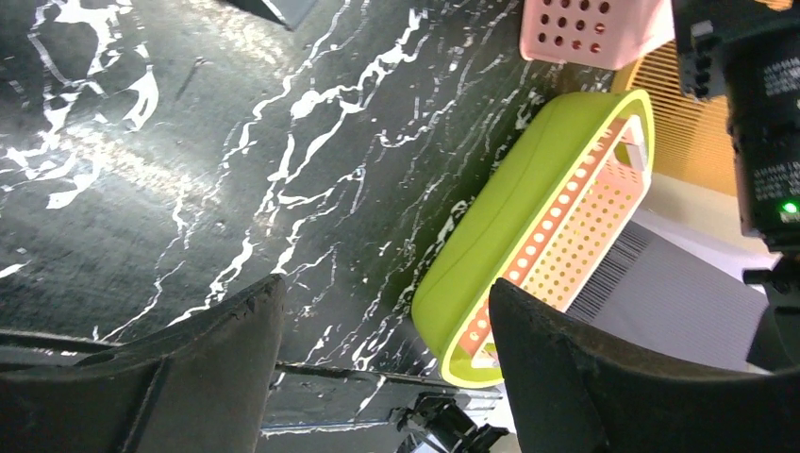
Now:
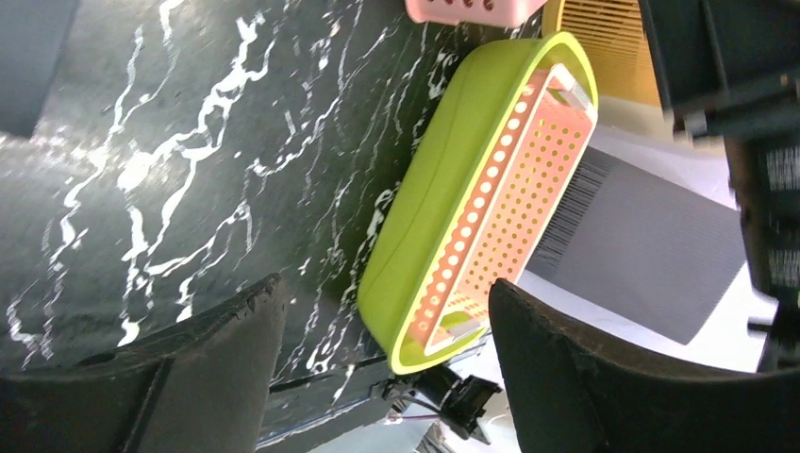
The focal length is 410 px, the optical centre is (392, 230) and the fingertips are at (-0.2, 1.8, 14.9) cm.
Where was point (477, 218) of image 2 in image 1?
[535, 252]
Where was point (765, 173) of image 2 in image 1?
out of view
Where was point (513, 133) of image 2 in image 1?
[579, 181]
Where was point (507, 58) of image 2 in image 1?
[591, 103]
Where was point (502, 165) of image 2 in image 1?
[564, 208]
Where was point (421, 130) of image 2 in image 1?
[502, 154]
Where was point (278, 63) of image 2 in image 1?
[424, 54]
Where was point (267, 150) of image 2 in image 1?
[394, 125]
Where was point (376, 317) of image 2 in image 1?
[431, 319]
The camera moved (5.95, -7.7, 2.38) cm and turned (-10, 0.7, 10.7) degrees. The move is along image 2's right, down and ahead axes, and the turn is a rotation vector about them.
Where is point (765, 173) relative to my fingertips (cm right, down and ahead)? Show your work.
Match in image 1: out of view, so can't triangulate
Estimated depth ~ 21.2 cm
Right of the camera ~ 19.6 cm
Down from the camera ~ -3.0 cm
Offset = (right, down, depth) - fingertips = (19.6, -3.0, 21.2) - (-0.2, 1.8, 14.9) = (19.8, -4.8, 6.3) cm
Would closing now pinch that exact spot? no
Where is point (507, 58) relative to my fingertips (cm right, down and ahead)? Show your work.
Match in image 1: (591, 103)
Lens distortion: small
Corrected for the turn = (591, 103) rotated by (10, -0.7, -10.7) degrees = (565, -18)
Disparity in y = -18 - 58 = -76 px
Pixels from centre = -18 - 230 = -248 px
Depth = (focal length * move down - pixels from centre * move ahead) / disparity = (410 * (-7.7) - (-248) * 2.38) / (-76) = (-3157 - (-590.24)) / (-76) = -2566.76 / (-76) = 33.8 cm
Right of the camera ~ 9.5 cm
Down from the camera ~ -14.4 cm
Offset = (right, down, depth) - fingertips = (9.5, -14.4, 33.8) - (-0.2, 1.8, 14.9) = (9.7, -16.2, 18.9) cm
Would closing now pinch that exact spot? no
